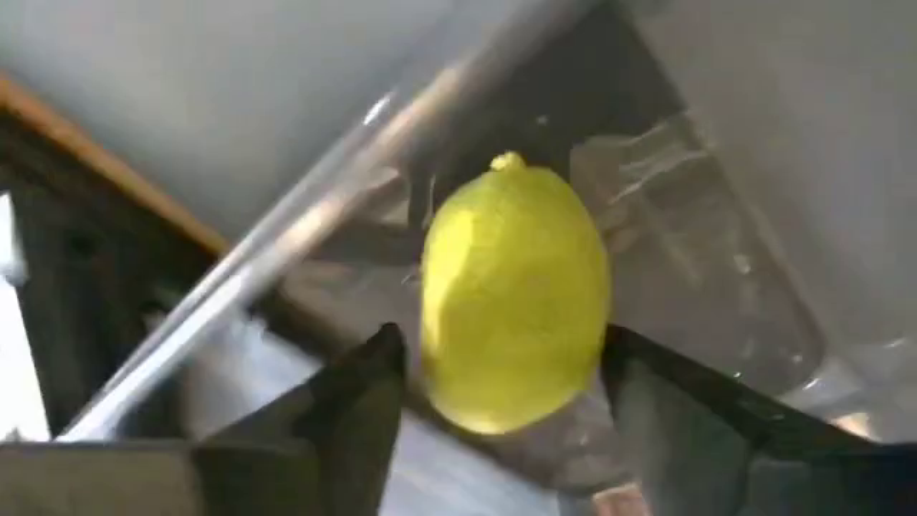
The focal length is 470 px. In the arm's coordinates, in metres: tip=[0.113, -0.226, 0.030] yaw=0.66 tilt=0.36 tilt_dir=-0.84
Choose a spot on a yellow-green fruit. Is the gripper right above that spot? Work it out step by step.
Yellow-green fruit: pixel (512, 293)
Going straight down, the gripper lands at: (505, 343)
Offset right in the image ≈ -0.001 m
Offset up in the image ≈ 0.023 m
Image right, in the arm's axes = (cos(yaw), sin(yaw)) = (cos(0.66), sin(0.66)) = (0.790, 0.613)
Image up, in the arm's axes = (-sin(yaw), cos(yaw)) = (-0.613, 0.790)
Move = offset right · image right + offset up · image up = -0.001 · (0.790, 0.613) + 0.023 · (-0.613, 0.790) = (-0.015, 0.018) m
New position = tip + move = (0.113, -0.226) + (-0.015, 0.018) = (0.098, -0.208) m
Length of the move = √((-0.015)² + 0.018²) = 0.023 m
Lined up (within 0.02 m)? 0.023 ≥ 0.02, so no
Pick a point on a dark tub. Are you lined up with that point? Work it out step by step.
Dark tub: pixel (717, 273)
Going straight down, the gripper lands at: (505, 343)
Offset right in the image ≈ 0.076 m
Offset up in the image ≈ -0.017 m, ignoring height (the point only appears above the landing spot because of the viewpoint)
Image right, in the arm's axes = (cos(yaw), sin(yaw)) = (cos(0.66), sin(0.66)) = (0.790, 0.613)
Image up, in the arm's axes = (-sin(yaw), cos(yaw)) = (-0.613, 0.790)
Move = offset right · image right + offset up · image up = 0.076 · (0.790, 0.613) + (-0.017) · (-0.613, 0.790) = (0.070, 0.033) m
New position = tip + move = (0.113, -0.226) + (0.070, 0.033) = (0.183, -0.193) m
Length of the move = √(0.070² + 0.033²) = 0.077 m
Lined up (within 0.02 m)? 0.077 ≥ 0.02, so no
